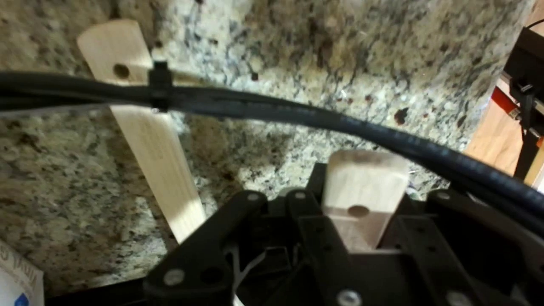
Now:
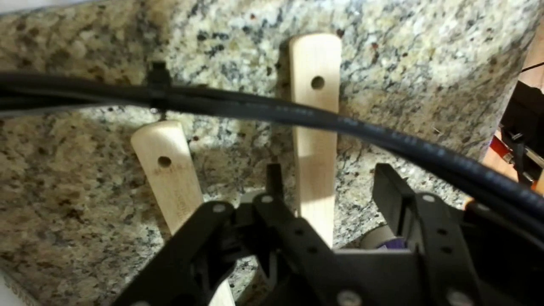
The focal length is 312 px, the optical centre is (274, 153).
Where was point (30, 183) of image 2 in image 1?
out of view
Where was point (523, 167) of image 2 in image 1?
[530, 122]
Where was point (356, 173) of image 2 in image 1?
[349, 100]
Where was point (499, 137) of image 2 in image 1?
[505, 91]
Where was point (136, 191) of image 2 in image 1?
[96, 114]
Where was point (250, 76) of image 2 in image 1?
out of view
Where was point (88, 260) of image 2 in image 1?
[53, 198]
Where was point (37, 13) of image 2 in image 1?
out of view
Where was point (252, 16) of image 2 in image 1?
out of view
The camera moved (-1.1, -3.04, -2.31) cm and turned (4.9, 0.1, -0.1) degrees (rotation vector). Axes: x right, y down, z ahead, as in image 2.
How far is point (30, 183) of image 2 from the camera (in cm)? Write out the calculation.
Same point in image 1: out of view, so can't triangulate
Depth ≈ 17.5 cm
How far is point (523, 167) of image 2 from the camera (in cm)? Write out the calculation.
Same point in image 1: (530, 122)
Lens distortion: small
Without the rotation = (530, 122) rotated by (-4.9, -0.1, 0.1) degrees = (528, 149)
Shift in y = 149 - 167 = -18 px
Pixels from centre = 149 - 153 = -4 px
Depth = (focal length × move down - pixels from centre × move ahead) / shift = (312 × (-3.04) - (-4) × (-2.31)) / (-18) = (-948.48 - 9.24) / (-18) = -957.72 / (-18) = 53.2 cm
